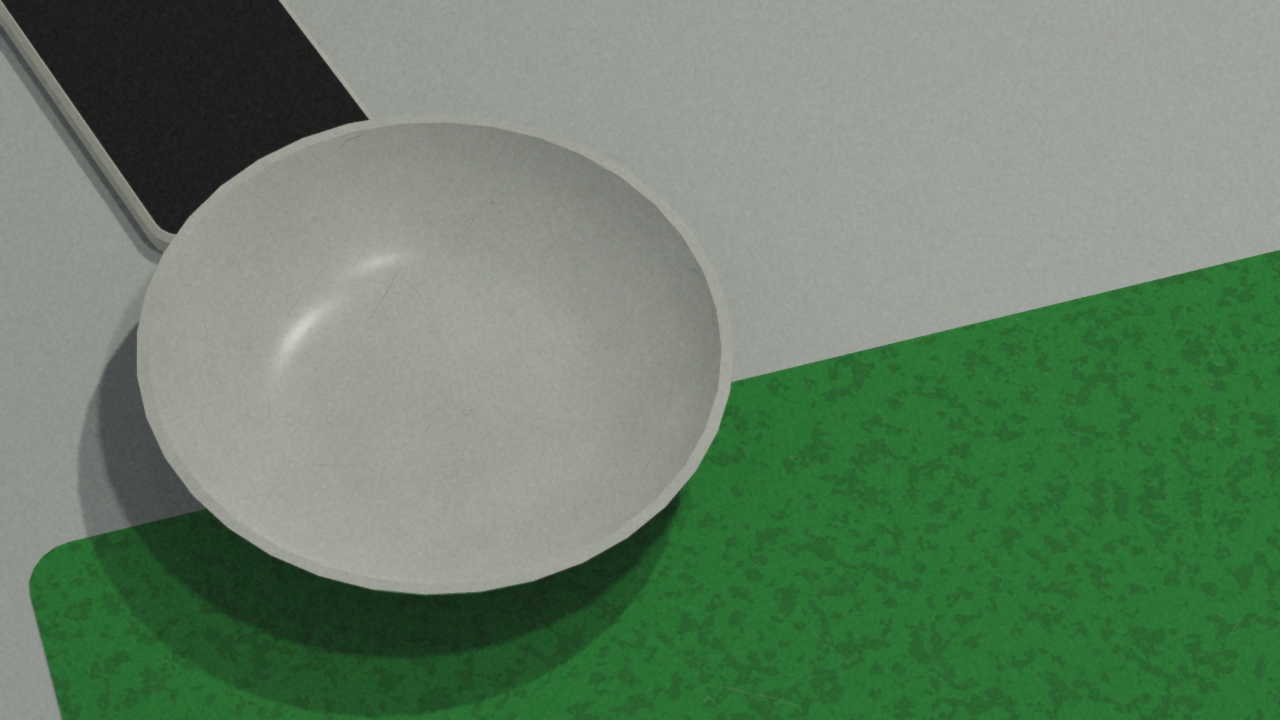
(1) How far does the bowl @ 434,354 lie from the point of view of this shot?
Solution: 858 mm
(2) Give me the depth of pixel 256,46.
Solution: 912 mm
(3) What's the camera depth reading for pixel 641,451?
Solution: 833 mm
